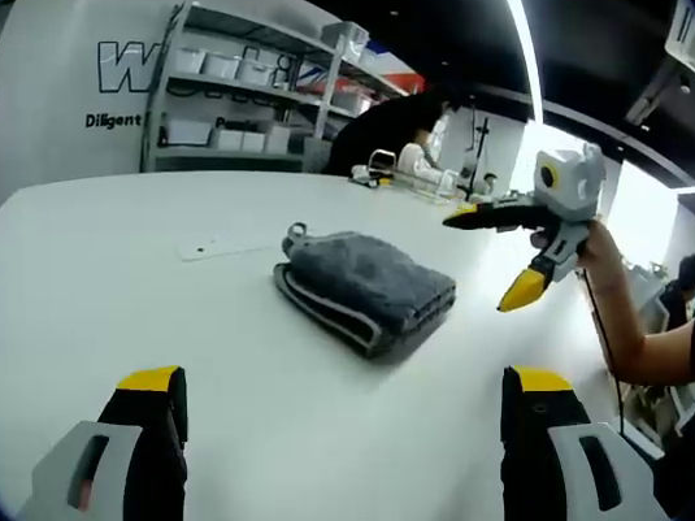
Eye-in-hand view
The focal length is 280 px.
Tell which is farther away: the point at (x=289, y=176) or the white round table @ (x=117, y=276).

point at (x=289, y=176)

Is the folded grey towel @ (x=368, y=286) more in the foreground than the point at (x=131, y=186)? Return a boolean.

true

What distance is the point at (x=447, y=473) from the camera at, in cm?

14.4

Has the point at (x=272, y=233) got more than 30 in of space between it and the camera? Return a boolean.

false

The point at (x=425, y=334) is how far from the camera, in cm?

29.9

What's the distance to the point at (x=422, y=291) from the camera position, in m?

0.276

